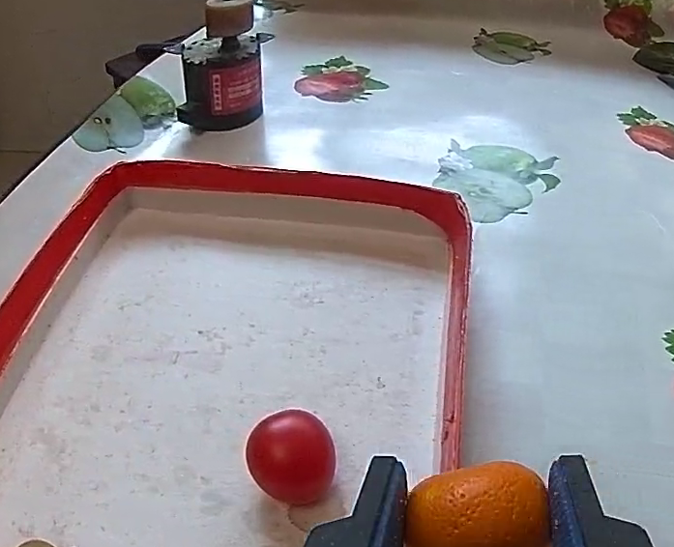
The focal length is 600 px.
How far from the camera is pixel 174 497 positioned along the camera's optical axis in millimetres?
210

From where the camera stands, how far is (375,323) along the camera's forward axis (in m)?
0.274

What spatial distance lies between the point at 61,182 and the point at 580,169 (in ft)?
1.127

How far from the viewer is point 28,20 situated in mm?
1582

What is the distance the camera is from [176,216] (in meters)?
0.338

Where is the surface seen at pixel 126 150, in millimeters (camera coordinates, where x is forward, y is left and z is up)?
(395, 150, 86)

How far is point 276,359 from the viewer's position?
25.9 cm

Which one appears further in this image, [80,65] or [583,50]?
[80,65]

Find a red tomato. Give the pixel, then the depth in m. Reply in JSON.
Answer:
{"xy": [290, 457], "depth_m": 0.196}

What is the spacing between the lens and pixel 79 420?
23.6 centimetres

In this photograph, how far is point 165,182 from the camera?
0.334m

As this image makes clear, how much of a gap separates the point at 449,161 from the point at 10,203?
28.2 cm

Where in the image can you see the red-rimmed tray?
[454, 305]

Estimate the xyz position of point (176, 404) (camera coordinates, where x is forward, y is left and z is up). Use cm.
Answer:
(24.2, 6.9, -5.3)

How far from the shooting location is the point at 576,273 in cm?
30.1

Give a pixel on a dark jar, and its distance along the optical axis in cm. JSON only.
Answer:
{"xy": [222, 75], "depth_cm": 39.4}

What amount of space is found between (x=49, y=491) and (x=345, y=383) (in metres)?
0.135

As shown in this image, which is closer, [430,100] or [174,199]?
[174,199]

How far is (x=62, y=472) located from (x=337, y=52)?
1.414ft

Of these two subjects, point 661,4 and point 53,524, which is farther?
point 661,4
